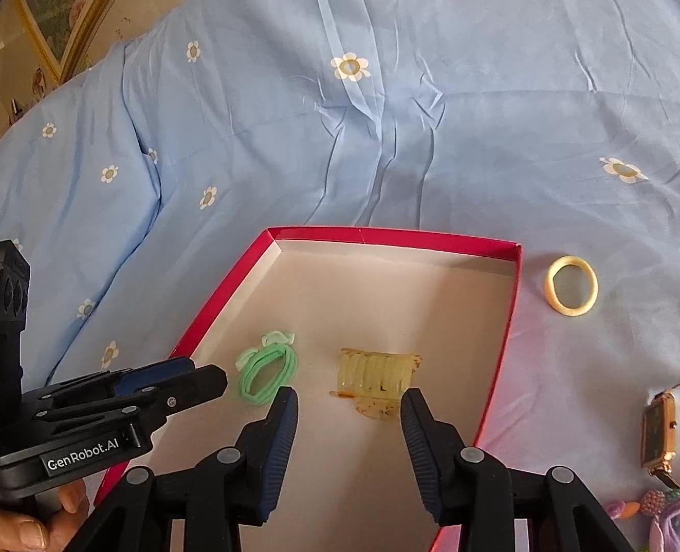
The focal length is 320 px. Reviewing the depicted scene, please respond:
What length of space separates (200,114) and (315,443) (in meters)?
0.580

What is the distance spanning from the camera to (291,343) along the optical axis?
206 millimetres

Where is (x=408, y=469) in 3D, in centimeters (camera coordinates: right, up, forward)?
(3.3, -9.2, 12.9)

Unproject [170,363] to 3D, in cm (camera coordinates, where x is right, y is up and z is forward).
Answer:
(-11.2, -5.4, 18.1)

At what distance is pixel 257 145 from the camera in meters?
0.452

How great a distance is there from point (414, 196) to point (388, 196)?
3.5 centimetres

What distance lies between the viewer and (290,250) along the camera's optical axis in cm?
28.0

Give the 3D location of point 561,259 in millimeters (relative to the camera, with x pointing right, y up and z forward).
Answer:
(140, 15, 165)

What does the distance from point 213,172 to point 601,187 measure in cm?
57.0

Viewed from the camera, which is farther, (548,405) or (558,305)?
(558,305)

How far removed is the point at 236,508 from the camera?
5.8cm

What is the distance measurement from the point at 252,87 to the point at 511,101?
364mm

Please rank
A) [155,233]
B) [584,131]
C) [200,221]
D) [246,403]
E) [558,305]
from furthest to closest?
[155,233] → [200,221] → [584,131] → [246,403] → [558,305]

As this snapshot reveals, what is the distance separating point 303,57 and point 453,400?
0.434 metres

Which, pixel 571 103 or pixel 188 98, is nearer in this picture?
pixel 571 103

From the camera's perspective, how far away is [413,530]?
10.5 centimetres

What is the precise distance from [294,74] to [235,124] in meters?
0.145

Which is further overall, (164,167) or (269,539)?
(164,167)

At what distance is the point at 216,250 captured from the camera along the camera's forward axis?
1.265 feet

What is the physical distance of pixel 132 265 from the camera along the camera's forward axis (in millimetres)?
536

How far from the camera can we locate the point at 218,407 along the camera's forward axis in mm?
197

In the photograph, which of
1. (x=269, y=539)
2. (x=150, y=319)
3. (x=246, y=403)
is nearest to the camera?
(x=269, y=539)

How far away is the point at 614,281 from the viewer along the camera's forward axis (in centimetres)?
14.0
